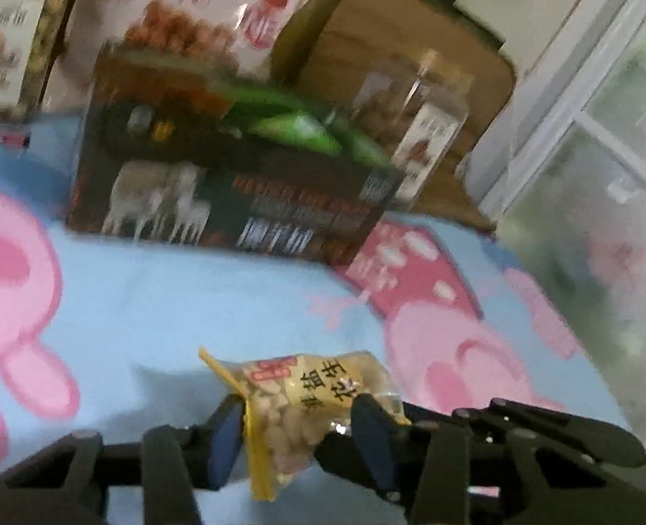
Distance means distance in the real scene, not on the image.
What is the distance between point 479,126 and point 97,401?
0.681 m

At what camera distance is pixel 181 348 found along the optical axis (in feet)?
0.624

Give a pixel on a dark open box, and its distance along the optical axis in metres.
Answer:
(235, 191), 0.234 metres

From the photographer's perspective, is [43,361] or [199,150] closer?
[43,361]

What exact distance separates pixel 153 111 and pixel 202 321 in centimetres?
10.5

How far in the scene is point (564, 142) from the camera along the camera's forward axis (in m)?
0.617

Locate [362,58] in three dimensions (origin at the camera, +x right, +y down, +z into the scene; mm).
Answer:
(49, -244, 485)

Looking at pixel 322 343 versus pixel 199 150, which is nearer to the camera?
pixel 199 150

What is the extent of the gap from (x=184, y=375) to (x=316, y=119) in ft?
0.809

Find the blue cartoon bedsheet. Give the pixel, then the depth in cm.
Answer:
(154, 310), 19.9 cm

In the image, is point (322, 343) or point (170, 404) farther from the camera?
point (322, 343)

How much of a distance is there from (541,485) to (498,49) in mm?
666

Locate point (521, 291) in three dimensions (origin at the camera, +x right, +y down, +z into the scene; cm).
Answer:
(24.2, 3.1, 49.8)

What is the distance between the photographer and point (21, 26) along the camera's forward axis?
214 millimetres

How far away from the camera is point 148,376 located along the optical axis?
0.557ft

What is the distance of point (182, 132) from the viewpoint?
200 millimetres

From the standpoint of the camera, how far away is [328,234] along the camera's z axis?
28.6 cm

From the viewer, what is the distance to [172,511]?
61mm

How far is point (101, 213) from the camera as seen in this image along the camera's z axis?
20.7 cm
